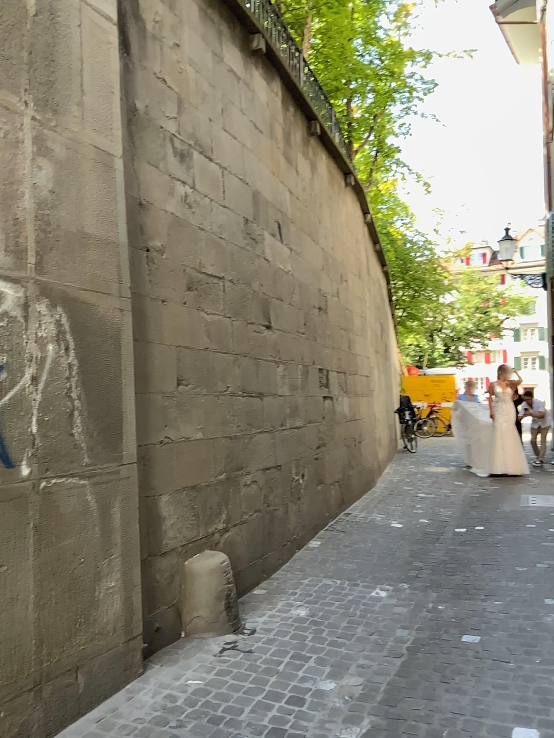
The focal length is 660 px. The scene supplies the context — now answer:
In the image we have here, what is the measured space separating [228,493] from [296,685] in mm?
1616

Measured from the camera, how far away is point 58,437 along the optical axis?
10.0 feet

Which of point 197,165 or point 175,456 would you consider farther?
point 197,165

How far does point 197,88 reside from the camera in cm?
477

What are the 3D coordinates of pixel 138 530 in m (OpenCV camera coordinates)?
(-0.77, 0.90, 3.68)

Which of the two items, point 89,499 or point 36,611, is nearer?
point 36,611

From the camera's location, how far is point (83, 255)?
10.8 ft

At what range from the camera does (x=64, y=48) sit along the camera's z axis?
3.23m

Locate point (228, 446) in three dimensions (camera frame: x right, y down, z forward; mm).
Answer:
(-349, 564, 4767)

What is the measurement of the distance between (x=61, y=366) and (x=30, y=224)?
657mm

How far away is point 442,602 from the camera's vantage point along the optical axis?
443 centimetres

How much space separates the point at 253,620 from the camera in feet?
13.9

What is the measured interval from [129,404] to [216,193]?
2049 millimetres

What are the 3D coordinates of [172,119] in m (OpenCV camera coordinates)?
(-0.68, -1.64, 4.35)

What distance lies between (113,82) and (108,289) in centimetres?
114

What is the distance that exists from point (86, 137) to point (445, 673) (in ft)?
10.8

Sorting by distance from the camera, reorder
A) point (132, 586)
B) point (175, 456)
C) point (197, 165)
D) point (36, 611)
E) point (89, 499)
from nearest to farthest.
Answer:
point (36, 611) < point (89, 499) < point (132, 586) < point (175, 456) < point (197, 165)

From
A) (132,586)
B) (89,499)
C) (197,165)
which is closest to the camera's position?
(89,499)

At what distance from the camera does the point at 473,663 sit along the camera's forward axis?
3.49 metres

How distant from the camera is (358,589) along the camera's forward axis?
4768 millimetres

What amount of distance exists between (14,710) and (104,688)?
0.57 meters

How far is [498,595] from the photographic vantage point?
4492 millimetres

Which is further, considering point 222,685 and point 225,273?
point 225,273
